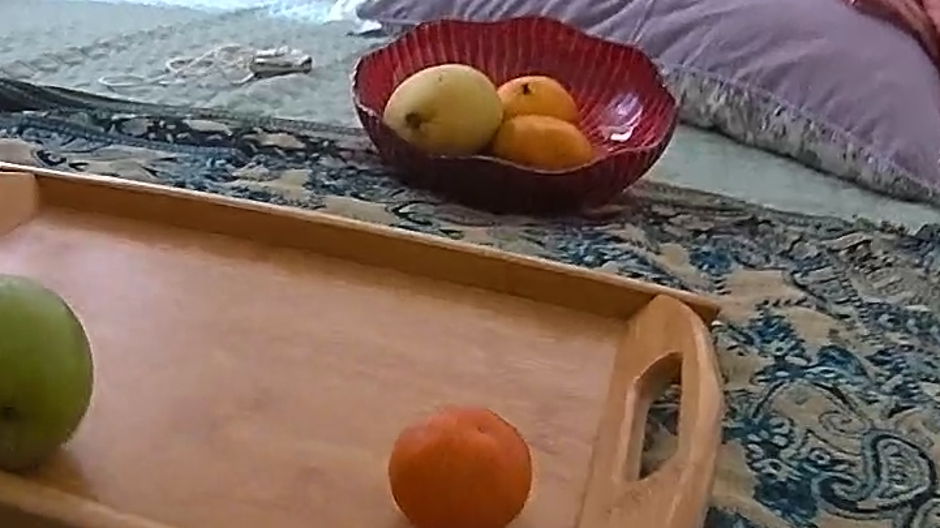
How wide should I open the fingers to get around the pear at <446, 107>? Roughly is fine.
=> 69 mm.
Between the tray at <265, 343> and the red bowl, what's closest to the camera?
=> The tray.
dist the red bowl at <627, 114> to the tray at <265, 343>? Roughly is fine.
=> 375 mm.
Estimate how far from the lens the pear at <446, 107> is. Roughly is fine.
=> 589 mm.
